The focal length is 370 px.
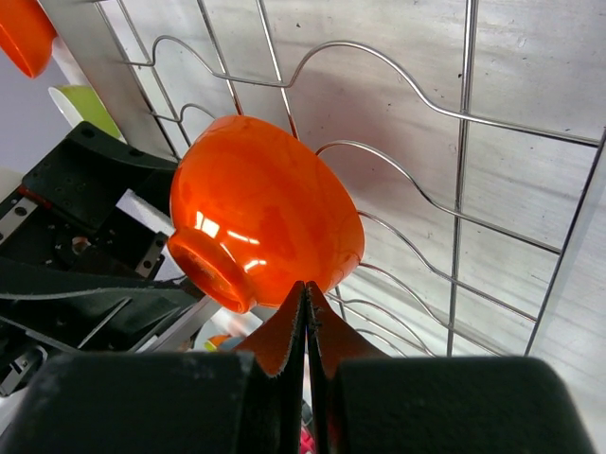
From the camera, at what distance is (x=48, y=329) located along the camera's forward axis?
0.624ft

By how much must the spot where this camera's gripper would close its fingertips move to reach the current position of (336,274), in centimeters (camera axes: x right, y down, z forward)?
(1.4, 0.2, 3.0)

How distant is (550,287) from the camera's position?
0.188 m

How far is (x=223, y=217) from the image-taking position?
157 mm

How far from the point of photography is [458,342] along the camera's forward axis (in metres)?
0.283

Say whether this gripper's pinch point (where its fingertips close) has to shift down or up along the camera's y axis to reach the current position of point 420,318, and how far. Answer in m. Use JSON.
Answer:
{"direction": "down", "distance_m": 0.051}

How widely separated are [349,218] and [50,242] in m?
0.187

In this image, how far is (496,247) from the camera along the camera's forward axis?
0.196 metres

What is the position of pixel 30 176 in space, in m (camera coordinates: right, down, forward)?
(-0.167, -0.034, 0.219)

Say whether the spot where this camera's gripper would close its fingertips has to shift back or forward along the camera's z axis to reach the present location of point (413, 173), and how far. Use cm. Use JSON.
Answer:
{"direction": "forward", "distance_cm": 5.5}

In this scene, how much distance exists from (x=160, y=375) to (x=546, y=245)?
0.189 metres

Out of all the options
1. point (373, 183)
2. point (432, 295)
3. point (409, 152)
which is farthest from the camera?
point (432, 295)

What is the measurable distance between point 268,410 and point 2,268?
0.193 metres

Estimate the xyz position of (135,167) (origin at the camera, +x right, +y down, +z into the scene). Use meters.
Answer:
(-0.115, -0.043, 0.244)

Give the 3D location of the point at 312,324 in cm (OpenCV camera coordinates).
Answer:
(0.1, 2.5, 9.9)

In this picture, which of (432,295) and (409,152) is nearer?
(409,152)

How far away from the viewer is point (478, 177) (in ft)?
0.579

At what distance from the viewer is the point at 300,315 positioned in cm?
10.9

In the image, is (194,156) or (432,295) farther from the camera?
(432,295)

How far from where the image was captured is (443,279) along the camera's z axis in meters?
0.246

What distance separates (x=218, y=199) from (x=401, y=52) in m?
0.102

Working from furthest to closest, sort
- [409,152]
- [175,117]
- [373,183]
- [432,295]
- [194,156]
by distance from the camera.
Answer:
[175,117]
[432,295]
[373,183]
[409,152]
[194,156]

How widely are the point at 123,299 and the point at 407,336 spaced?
0.244m

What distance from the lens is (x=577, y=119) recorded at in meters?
0.132

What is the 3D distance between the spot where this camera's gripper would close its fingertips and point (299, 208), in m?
0.029

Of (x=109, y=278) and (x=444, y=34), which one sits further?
(x=109, y=278)
